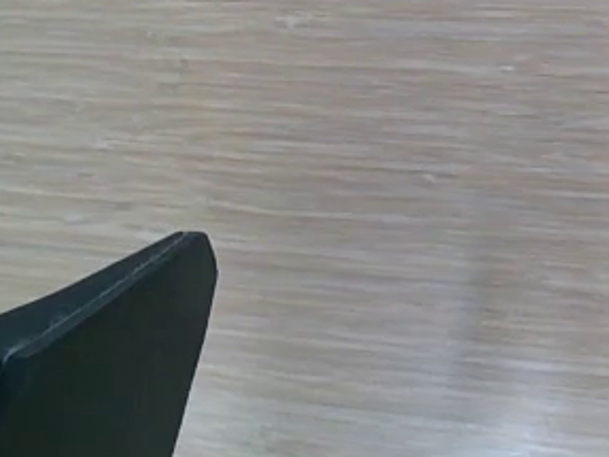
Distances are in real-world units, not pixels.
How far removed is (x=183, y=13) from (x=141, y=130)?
0.058m

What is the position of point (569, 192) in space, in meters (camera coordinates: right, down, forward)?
(0.109, -0.014, 0.329)

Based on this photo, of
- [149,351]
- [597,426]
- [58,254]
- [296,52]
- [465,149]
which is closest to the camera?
[149,351]

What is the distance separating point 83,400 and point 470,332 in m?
0.247

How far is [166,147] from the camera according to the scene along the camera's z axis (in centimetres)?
39.4

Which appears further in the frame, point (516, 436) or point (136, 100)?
point (136, 100)

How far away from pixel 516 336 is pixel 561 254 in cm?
3.8

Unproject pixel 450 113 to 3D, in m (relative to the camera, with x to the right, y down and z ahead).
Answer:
(0.063, -0.049, 0.350)

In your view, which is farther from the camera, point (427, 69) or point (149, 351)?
point (427, 69)

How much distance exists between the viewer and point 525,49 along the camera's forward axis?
0.341m

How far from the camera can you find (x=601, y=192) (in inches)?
12.78

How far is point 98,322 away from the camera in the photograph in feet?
0.371

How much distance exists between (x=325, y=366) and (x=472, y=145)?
111 mm

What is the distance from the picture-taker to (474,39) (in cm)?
34.9

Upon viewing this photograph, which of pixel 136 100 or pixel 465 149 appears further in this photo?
pixel 136 100

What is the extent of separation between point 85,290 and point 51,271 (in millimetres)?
298

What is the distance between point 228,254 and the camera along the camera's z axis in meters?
0.378

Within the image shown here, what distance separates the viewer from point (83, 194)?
0.406m

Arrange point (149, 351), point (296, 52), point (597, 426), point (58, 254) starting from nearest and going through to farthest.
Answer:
point (149, 351) → point (597, 426) → point (296, 52) → point (58, 254)

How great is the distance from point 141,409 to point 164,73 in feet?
0.953

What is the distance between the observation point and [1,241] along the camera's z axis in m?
0.418

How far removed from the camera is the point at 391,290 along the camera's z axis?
351mm

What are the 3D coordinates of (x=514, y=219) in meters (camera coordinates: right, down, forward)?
(0.087, -0.003, 0.336)
